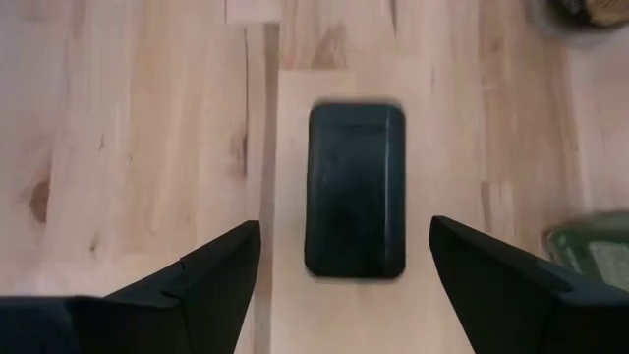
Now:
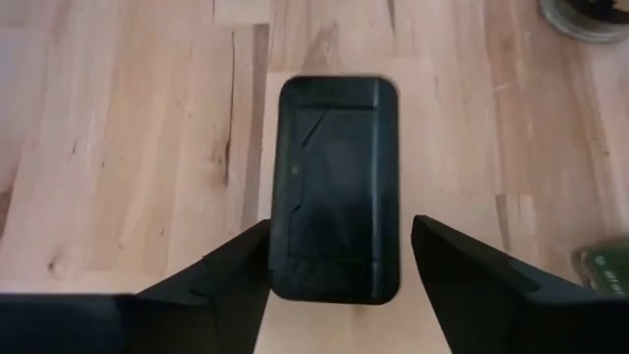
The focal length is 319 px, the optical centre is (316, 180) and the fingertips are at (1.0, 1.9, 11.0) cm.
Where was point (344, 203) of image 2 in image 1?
[362, 203]
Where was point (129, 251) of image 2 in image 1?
[159, 236]
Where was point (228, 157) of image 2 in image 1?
[246, 151]
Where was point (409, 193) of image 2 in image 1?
[411, 186]
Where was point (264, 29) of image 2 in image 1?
[275, 27]
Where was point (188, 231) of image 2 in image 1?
[212, 218]
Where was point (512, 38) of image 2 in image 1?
[501, 39]
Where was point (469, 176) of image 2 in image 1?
[459, 166]
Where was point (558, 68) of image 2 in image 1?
[540, 67]
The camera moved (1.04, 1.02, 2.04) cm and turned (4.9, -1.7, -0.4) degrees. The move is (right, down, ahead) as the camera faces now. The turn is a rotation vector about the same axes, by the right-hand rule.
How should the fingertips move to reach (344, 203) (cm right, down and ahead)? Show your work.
Match in image 1: (362, 203)
Lens distortion: small
Corrected for the turn = (362, 203) rotated by (-4.9, 1.7, 0.4) degrees = (372, 231)
Shift in x = 372 - 344 = 28 px
Pixels from centre = 372 - 316 = 56 px
Depth = (focal length * move right - pixels from centre * move ahead) / shift = (319 * 1.04 - 56 * 2.04) / 28 = (331.76 - 114.24) / 28 = 217.52 / 28 = 7.8 cm
Right of the camera = (x - centre x) * depth / focal length = (344 - 316) * 7.8 / 319 = 0.7 cm
Down from the camera = (y - centre y) * depth / focal length = (203 - 180) * 7.8 / 319 = 0.6 cm
Offset = (right, down, depth) - fingertips = (0.7, 0.6, 7.8) - (1.0, 1.9, 11.0) = (-0.3, -1.3, -3.2) cm
Between the fingers? no
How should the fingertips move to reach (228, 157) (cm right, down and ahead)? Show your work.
Match in image 1: (246, 151)
Lens distortion: small
Corrected for the turn = (246, 151) rotated by (-4.9, 1.7, 0.4) degrees = (256, 178)
Shift in x = 256 - 228 = 28 px
Pixels from centre = 256 - 316 = -60 px
Depth = (focal length * move right - pixels from centre * move ahead) / shift = (319 * 1.04 - (-60) * 2.04) / 28 = (331.76 - (-122.4)) / 28 = 454.16 / 28 = 16.2 cm
Right of the camera = (x - centre x) * depth / focal length = (228 - 316) * 16.2 / 319 = -4.5 cm
Down from the camera = (y - centre y) * depth / focal length = (157 - 180) * 16.2 / 319 = -1.2 cm
Offset = (right, down, depth) - fingertips = (-4.5, -1.2, 16.2) - (1.0, 1.9, 11.0) = (-5.5, -3.1, 5.2) cm
Between the fingers? no
